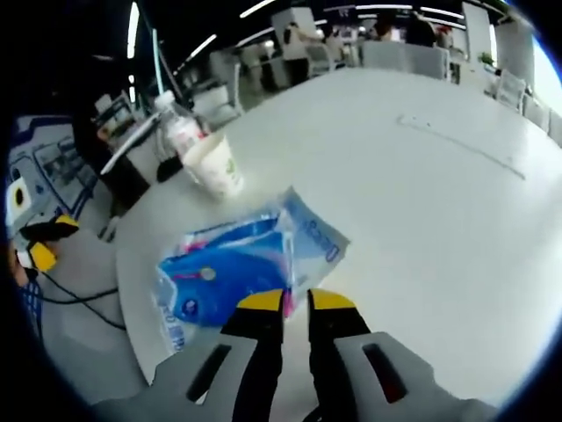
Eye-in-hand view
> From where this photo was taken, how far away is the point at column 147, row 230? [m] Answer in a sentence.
The point at column 147, row 230 sits 0.277 m from the camera.
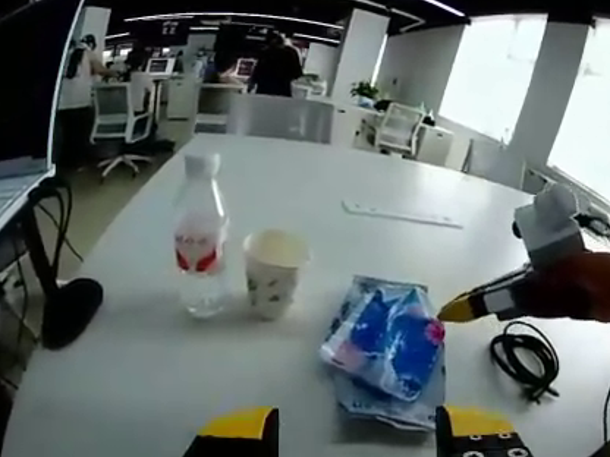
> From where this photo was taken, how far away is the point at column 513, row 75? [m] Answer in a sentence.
The point at column 513, row 75 sits 2.837 m from the camera.
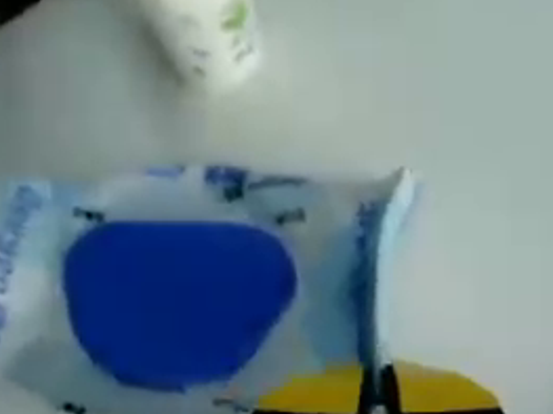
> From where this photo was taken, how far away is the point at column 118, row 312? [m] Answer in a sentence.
The point at column 118, row 312 sits 0.182 m from the camera.
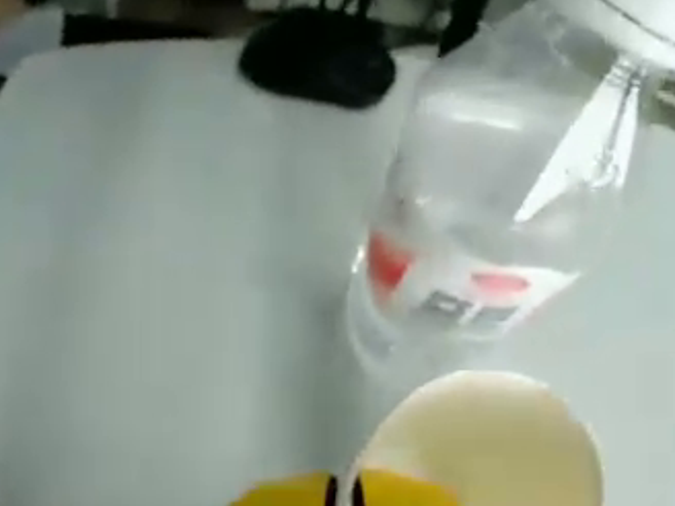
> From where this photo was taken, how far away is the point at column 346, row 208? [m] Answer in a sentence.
The point at column 346, row 208 sits 0.219 m from the camera.
